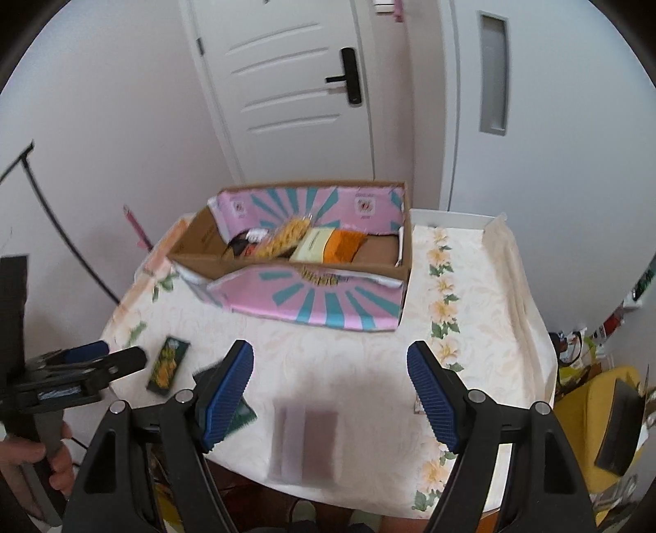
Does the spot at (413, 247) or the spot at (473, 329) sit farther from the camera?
spot at (413, 247)
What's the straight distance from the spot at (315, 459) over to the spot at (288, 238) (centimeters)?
26.2
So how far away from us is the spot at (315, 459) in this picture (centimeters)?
17.9
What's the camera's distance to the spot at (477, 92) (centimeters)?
22.7
